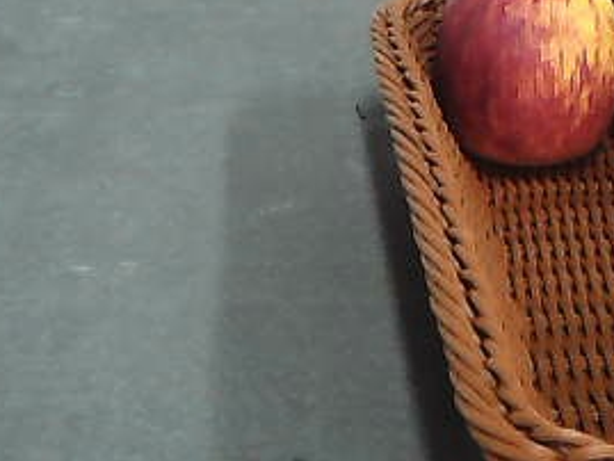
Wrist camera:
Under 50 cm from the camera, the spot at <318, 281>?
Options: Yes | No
Yes
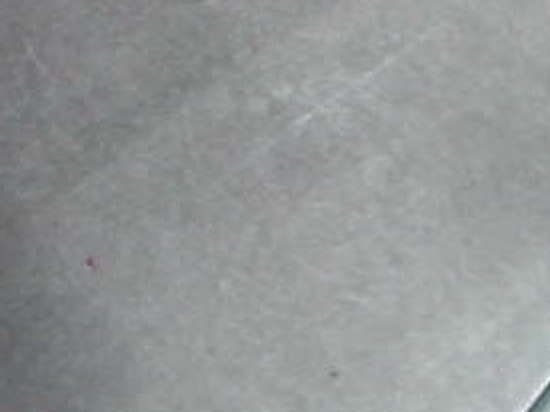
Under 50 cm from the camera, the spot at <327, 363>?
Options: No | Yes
Yes
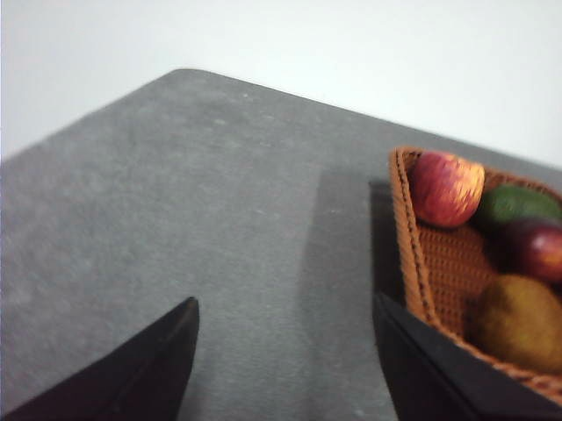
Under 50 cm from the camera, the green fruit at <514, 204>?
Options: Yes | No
Yes
